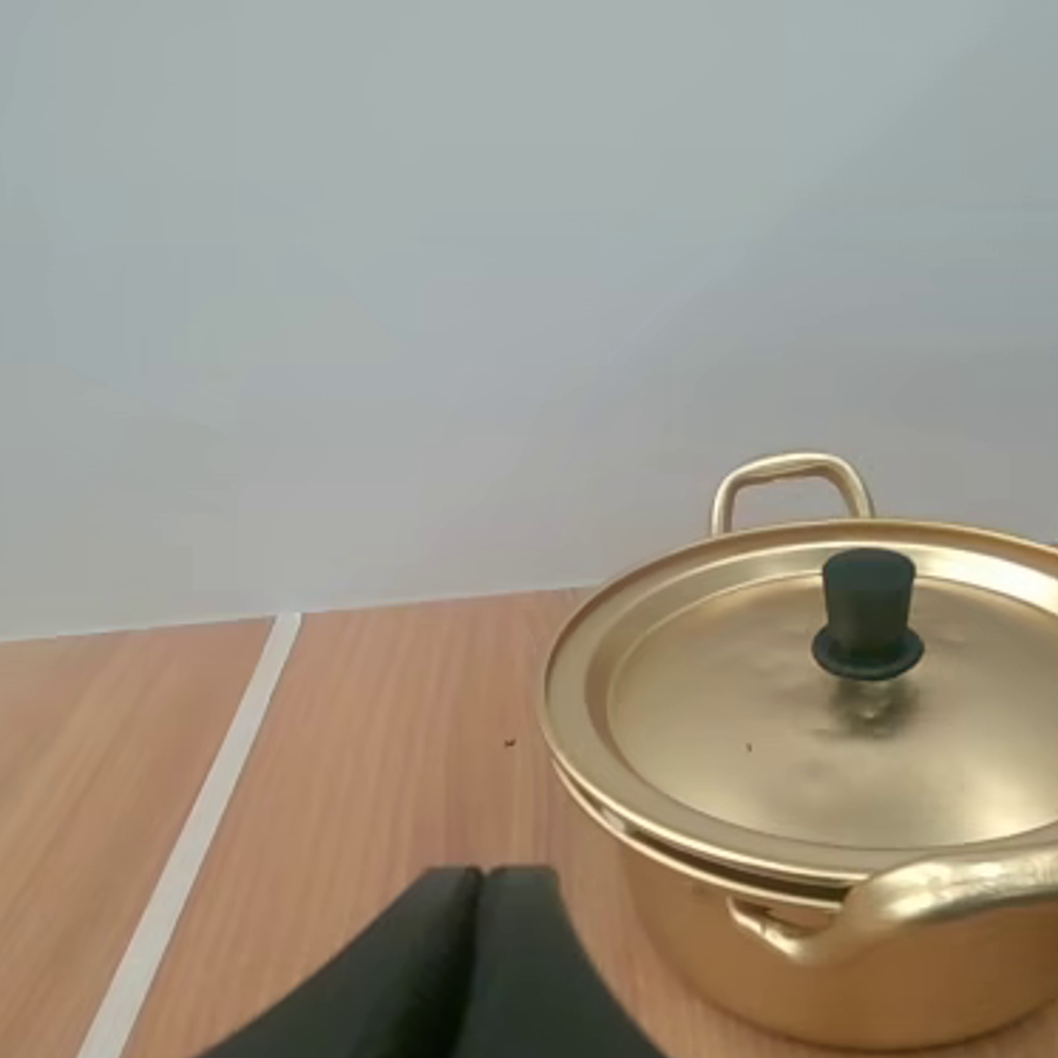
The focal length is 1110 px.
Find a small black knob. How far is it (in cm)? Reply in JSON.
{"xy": [872, 608], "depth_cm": 26.8}
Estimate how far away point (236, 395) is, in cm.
45.3
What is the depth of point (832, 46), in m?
0.386
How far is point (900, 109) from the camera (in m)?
0.398
